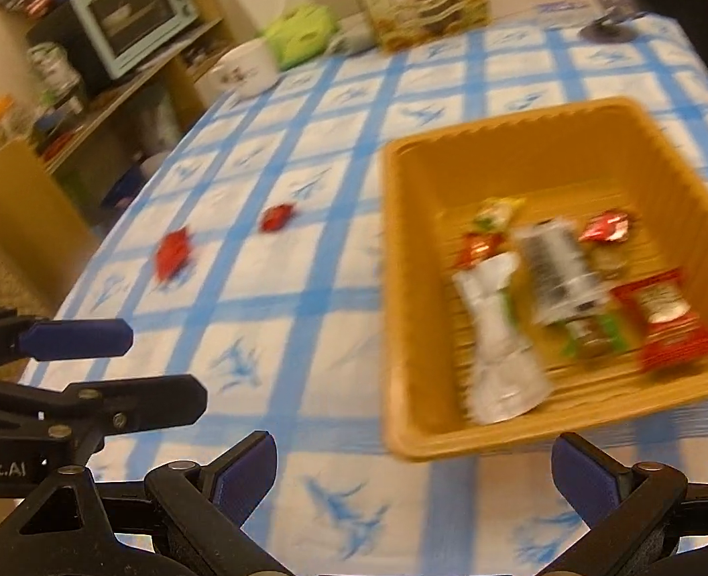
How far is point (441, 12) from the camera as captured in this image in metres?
0.70

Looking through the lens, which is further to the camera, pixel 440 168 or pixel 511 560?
pixel 440 168

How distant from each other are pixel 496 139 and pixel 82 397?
0.34 metres

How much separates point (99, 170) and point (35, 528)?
167.2 cm

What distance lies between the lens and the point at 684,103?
42.1 centimetres

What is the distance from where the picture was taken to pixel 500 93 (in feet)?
1.77

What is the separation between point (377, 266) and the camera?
1.315 ft

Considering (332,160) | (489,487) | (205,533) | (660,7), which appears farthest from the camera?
(660,7)

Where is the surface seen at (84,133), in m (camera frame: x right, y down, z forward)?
(-0.636, -0.363, 1.015)

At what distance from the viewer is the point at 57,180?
1.32 meters

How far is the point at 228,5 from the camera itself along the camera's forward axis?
1.45 meters

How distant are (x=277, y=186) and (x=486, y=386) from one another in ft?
1.18

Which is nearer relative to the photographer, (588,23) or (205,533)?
(205,533)

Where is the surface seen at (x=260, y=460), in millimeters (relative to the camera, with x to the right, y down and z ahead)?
(-23, 41, 116)

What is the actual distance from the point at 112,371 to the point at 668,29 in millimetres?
833

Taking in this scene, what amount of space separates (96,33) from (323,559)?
1387mm

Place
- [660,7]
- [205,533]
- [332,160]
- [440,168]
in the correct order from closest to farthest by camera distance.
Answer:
[205,533] < [440,168] < [332,160] < [660,7]

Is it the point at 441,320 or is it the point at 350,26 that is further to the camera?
the point at 350,26

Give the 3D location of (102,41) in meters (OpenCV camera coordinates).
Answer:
(-0.702, -0.674, 1.134)

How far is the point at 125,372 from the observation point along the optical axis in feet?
1.41

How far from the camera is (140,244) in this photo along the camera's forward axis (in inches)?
23.33

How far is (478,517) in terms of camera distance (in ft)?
0.79

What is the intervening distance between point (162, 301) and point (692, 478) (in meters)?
0.47
